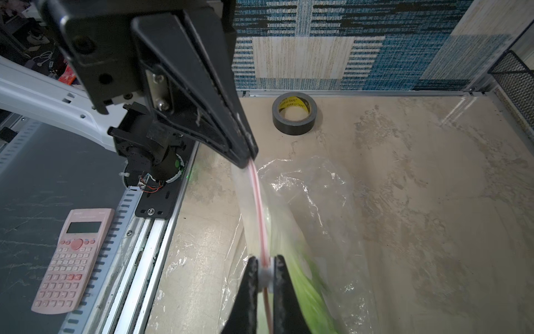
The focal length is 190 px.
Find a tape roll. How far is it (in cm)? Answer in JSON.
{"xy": [293, 99], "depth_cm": 47.2}
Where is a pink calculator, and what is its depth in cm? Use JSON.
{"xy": [60, 294], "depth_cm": 30.2}
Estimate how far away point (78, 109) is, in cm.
26.3
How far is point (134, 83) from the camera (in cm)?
11.3
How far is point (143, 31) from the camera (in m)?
0.09
